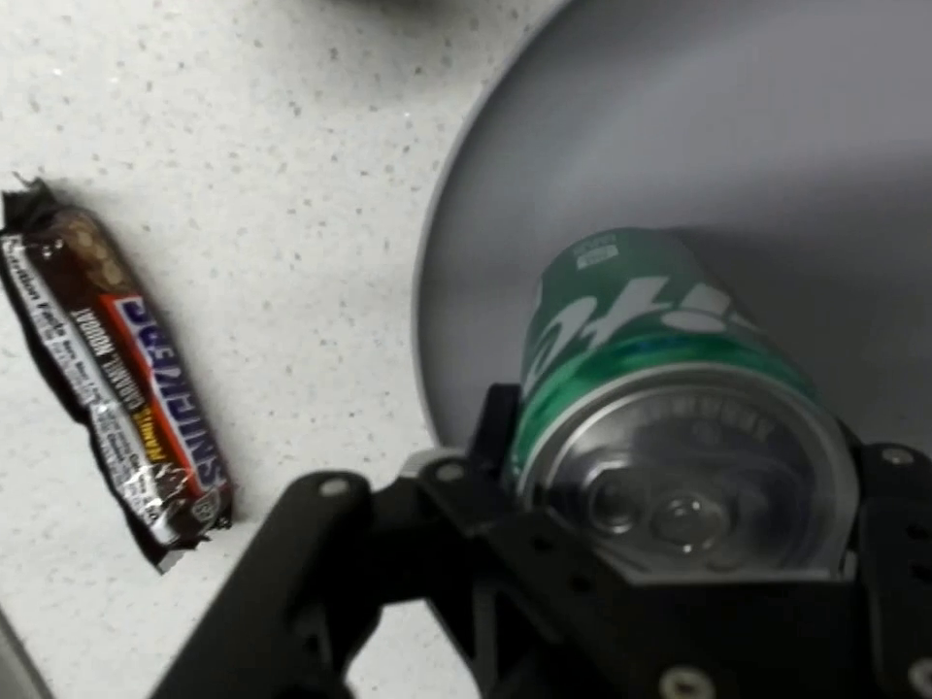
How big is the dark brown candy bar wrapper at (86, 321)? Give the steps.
Actual size: about 12.5 cm
Opposite edges: (13, 192), (206, 532)
Apparent size = sqrt((206 - 13)^2 + (532 - 192)^2) = 391 px
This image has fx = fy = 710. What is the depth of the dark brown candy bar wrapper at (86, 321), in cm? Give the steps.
Distance from the camera = focal length * actual size / apparent size = 710 * 12.5 / 391 = 22.7 cm
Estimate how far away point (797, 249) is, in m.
0.220
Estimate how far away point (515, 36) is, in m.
0.202
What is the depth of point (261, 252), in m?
0.233
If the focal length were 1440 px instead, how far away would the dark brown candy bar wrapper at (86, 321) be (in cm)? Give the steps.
Distance from the camera = focal length * actual size / apparent size = 1440 * 12.5 / 391 = 46.0 cm
